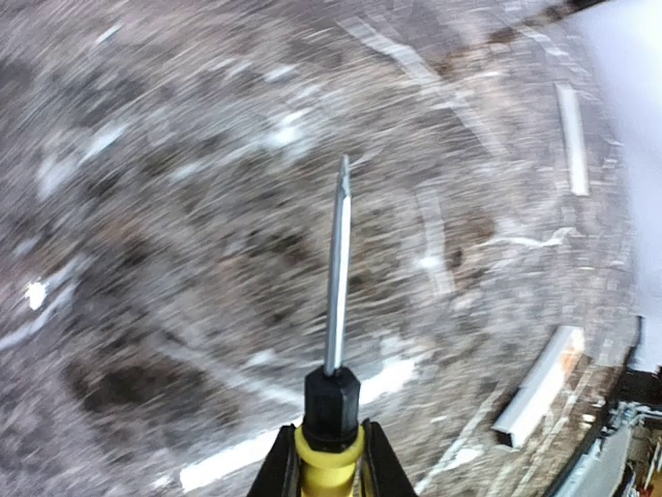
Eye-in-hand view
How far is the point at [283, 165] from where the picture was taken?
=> It's about 17 cm away.
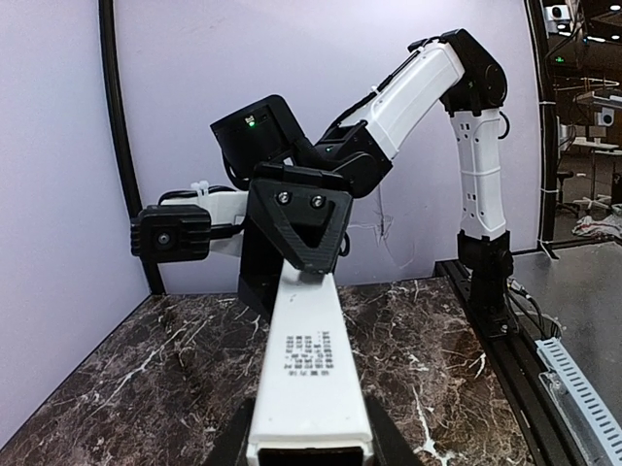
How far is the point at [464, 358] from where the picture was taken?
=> It's about 42 cm away.
